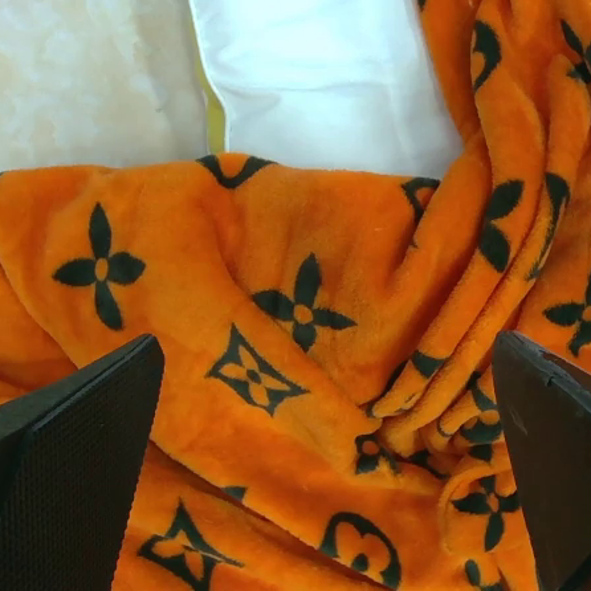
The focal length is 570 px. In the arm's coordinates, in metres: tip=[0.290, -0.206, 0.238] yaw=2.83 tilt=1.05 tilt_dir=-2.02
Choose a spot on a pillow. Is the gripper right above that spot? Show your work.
Pillow: pixel (314, 57)
Spot straight below the gripper: (258, 357)
Offset right in the picture ≈ 0.027 m
Offset up in the picture ≈ 0.166 m
Picture right, in the arm's axes = (cos(yaw), sin(yaw)) = (cos(2.83), sin(2.83)) = (-0.952, 0.307)
Picture up, in the arm's axes = (-sin(yaw), cos(yaw)) = (-0.307, -0.952)
Move = offset right × picture right + offset up × picture up = 0.027 × (-0.952, 0.307) + 0.166 × (-0.307, -0.952) = (-0.077, -0.150) m
Goal = tip + move = (0.290, -0.206) + (-0.077, -0.150) = (0.213, -0.356) m
Distance to move = √((-0.077)² + (-0.150)²) = 0.169 m
Lined up (within 0.02 m)? 0.169 ≥ 0.02, so no
